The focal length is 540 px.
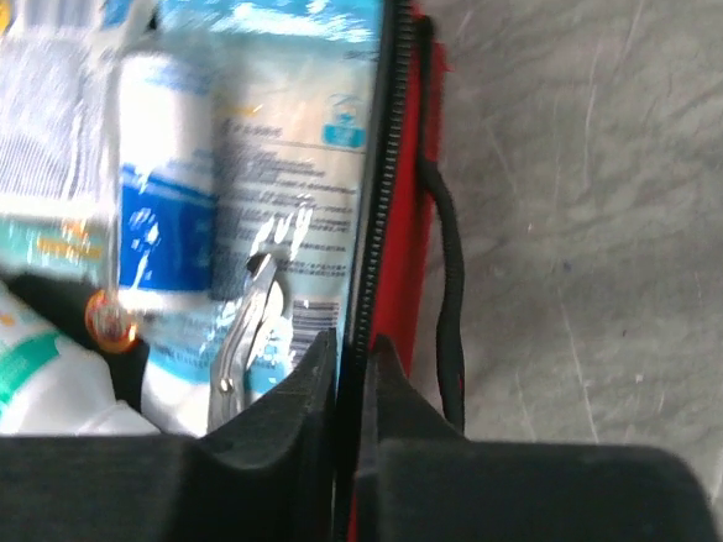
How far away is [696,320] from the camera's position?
0.610 ft

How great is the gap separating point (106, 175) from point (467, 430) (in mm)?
162

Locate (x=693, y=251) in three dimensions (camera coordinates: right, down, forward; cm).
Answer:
(11.7, -0.7, 18.4)

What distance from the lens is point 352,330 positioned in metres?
0.126

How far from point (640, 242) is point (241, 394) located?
0.152 meters

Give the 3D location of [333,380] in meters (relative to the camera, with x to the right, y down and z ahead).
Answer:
(-0.006, 0.022, 0.108)

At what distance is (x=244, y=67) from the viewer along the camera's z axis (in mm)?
176

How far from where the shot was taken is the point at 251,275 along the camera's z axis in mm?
181

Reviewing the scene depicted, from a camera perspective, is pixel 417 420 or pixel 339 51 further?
pixel 339 51

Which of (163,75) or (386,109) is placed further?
(163,75)

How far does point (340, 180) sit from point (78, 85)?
0.341 feet

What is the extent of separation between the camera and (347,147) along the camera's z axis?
17.0 centimetres

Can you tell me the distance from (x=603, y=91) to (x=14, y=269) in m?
0.233

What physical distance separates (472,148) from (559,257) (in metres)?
0.051

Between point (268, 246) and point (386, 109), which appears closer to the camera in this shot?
point (386, 109)

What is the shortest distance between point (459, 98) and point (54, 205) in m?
0.149

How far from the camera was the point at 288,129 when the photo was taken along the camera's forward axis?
0.174 metres

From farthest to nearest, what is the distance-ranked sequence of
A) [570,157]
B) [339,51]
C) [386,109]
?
[570,157] > [339,51] > [386,109]

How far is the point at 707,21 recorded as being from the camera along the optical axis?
175mm

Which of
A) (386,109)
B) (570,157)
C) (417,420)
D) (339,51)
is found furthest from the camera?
(570,157)

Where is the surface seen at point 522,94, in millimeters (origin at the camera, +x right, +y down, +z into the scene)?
(58, -63, 191)

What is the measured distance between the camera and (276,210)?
0.177 m

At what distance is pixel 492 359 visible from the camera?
204 mm
